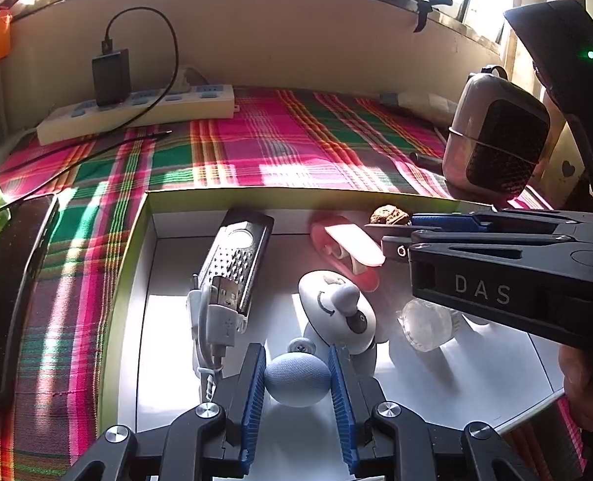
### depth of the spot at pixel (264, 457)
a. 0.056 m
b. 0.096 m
b. 0.096 m

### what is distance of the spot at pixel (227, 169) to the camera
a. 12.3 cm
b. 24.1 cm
b. 24.1 cm

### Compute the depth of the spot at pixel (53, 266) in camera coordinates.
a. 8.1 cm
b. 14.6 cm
b. 14.6 cm

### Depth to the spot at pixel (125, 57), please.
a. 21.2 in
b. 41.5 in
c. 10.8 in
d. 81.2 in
c. 10.8 in

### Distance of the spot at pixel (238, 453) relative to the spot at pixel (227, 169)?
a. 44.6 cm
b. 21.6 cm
b. 21.6 cm

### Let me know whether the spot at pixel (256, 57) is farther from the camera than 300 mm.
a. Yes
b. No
a. Yes

